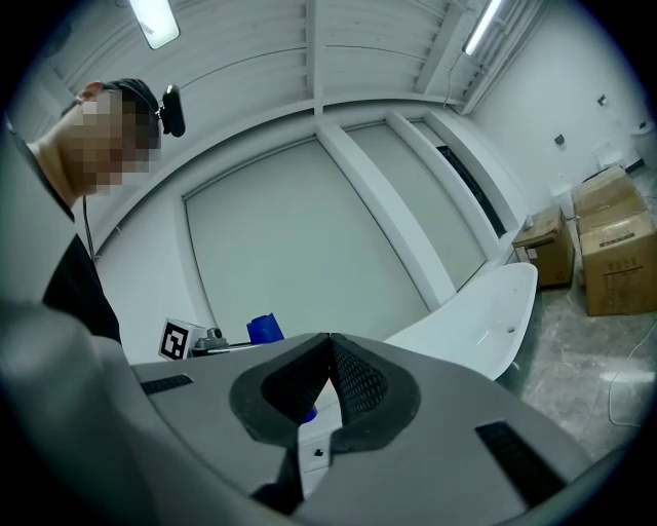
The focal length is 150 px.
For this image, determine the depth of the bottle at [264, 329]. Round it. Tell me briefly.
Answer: 21 centimeters or so.
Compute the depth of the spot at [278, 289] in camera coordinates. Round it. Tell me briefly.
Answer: It's 112 centimeters away.
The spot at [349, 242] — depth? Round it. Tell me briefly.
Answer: Estimated at 124 centimeters.
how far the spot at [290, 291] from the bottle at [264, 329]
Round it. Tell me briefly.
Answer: 94 centimeters or so.
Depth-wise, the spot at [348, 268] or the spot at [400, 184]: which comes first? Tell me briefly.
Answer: The spot at [348, 268] is closer to the camera.
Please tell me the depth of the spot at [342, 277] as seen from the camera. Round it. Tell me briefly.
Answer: The camera is 117 centimeters from the spot at [342, 277].
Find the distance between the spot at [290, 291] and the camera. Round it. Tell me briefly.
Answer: Its depth is about 112 centimeters.
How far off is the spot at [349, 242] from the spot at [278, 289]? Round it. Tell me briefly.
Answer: It comes to 66 centimeters.
